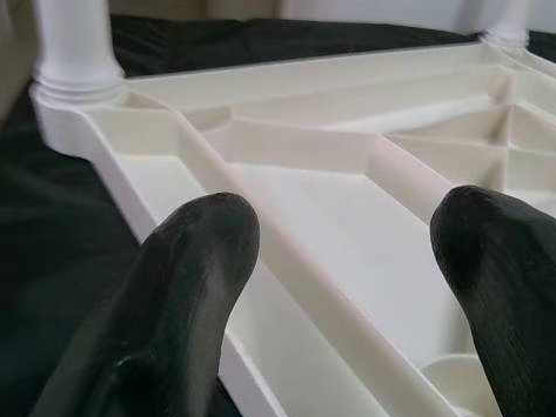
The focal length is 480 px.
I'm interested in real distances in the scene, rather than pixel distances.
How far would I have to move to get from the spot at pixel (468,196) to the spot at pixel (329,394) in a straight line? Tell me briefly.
Roughly 9.5 centimeters in a straight line.
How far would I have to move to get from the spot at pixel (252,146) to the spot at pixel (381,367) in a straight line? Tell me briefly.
Roughly 15.7 centimeters in a straight line.
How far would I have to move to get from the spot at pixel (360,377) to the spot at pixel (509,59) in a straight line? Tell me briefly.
Roughly 40.7 centimeters in a straight line.
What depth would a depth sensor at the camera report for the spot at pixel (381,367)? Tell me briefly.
Looks like 15.6 centimeters.
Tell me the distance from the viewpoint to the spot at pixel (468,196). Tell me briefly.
8.8 centimeters, roughly.
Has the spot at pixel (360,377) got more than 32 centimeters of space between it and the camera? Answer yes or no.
no
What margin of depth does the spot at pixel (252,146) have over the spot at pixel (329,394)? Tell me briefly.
Around 12.0 centimeters deeper.
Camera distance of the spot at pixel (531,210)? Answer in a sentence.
That's 7.7 centimeters.
